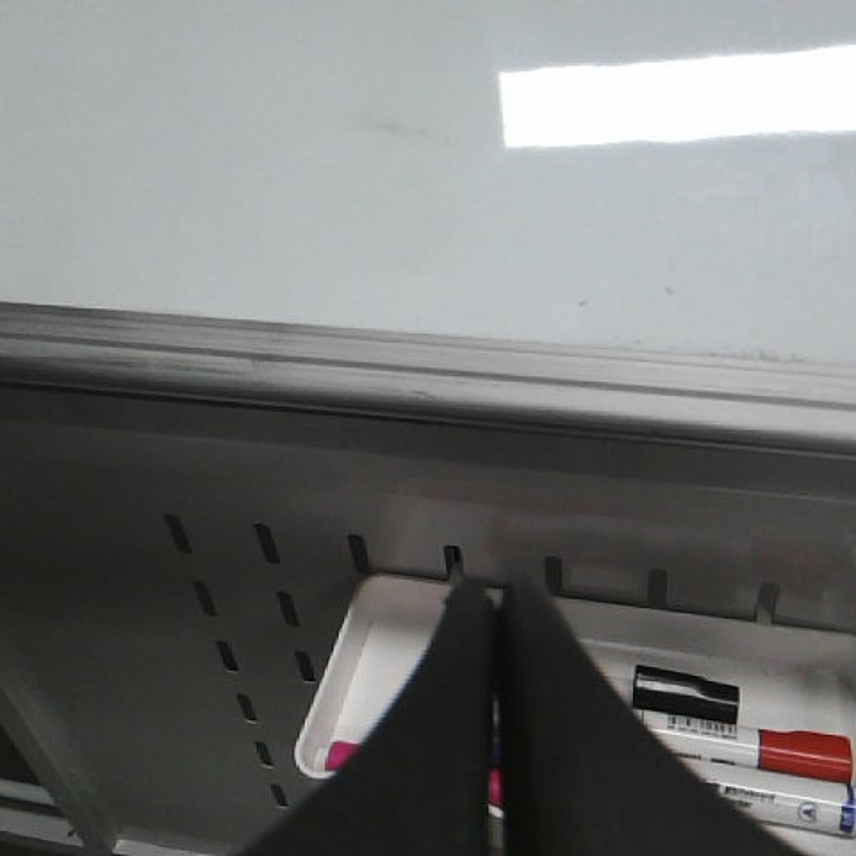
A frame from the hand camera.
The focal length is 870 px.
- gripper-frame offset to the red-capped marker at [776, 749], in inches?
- Move 3.8 inches right, 5.8 inches down and 5.7 inches forward.
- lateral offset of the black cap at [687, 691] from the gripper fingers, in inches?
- Looks like 2.8 inches right.
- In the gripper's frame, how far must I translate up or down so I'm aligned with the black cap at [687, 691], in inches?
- In the gripper's frame, the vertical correction needed to align with the black cap at [687, 691] is 5.5 inches down.
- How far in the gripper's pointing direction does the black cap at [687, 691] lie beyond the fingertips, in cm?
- 16.8 centimetres in the pointing direction.
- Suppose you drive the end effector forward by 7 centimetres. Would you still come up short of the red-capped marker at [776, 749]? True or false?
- True.
